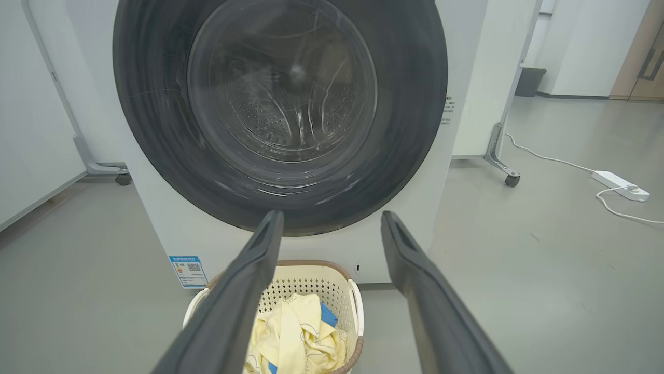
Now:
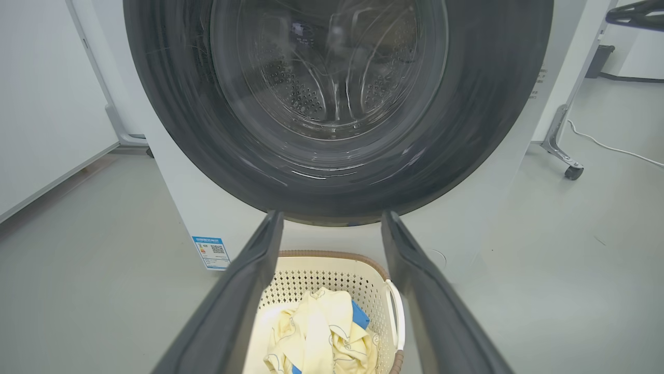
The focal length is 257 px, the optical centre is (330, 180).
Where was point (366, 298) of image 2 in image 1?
[334, 301]
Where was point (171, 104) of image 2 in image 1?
[153, 136]
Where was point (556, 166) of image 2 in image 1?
[498, 176]
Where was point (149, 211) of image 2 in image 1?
[120, 238]
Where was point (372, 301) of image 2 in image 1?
[339, 302]
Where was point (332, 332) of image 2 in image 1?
[303, 330]
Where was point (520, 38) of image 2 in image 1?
[427, 81]
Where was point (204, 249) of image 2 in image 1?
[180, 268]
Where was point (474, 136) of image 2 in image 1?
[405, 154]
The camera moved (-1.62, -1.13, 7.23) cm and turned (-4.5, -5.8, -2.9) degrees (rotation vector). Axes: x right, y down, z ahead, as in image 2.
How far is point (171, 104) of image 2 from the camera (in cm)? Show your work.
Match in image 1: (153, 136)
Lens distortion: small
With the camera's turn undone = (153, 136) rotated by (4.5, 5.8, 2.9) degrees = (189, 110)
Parallax in x = 189 - 171 = 18 px
Pixels from centre = 189 - 330 = -141 px
Depth = (focal length * move right - pixels from centre * move ahead) / parallax = (257 * (-1.62) - (-141) * 7.23) / 18 = (-416.34 - (-1019.43)) / 18 = 603.09 / 18 = 33.5 cm
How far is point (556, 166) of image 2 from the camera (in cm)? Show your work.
Match in image 1: (498, 176)
Lens distortion: too large to triangulate
Depth: about 99.3 cm
